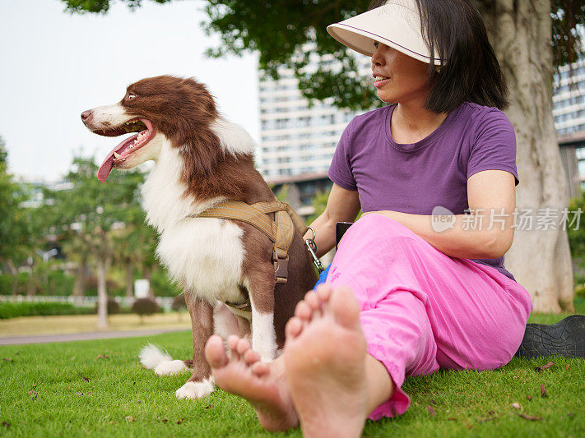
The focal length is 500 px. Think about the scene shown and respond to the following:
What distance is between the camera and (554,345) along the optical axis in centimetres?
284

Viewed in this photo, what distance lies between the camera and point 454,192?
2.46m

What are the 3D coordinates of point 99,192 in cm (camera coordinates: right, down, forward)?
(-1127, -153, 2867)

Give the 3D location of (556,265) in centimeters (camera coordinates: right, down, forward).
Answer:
(384, 68, 726)

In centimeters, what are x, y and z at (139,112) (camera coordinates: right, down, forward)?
(-89, -62, 287)

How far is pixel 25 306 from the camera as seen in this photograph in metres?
32.1

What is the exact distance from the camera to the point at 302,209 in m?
59.5

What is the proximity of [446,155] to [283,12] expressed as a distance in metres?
9.52

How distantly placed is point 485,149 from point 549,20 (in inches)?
255

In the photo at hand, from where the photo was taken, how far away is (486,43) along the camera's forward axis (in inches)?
101

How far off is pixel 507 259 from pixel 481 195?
5.55 meters

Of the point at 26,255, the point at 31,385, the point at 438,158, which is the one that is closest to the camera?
the point at 438,158

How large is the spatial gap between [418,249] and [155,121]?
170cm

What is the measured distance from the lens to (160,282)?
52658 mm

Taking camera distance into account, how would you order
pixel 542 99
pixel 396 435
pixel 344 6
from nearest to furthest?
pixel 396 435, pixel 542 99, pixel 344 6

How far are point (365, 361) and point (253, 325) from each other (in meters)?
1.20

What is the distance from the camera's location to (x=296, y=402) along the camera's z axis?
4.64ft

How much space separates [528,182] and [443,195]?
5.41m

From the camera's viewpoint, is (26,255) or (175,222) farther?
(26,255)

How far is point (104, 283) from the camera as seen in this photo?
31.6 meters

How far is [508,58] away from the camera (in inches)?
288

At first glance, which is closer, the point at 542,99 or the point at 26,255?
the point at 542,99

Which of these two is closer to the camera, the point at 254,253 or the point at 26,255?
the point at 254,253
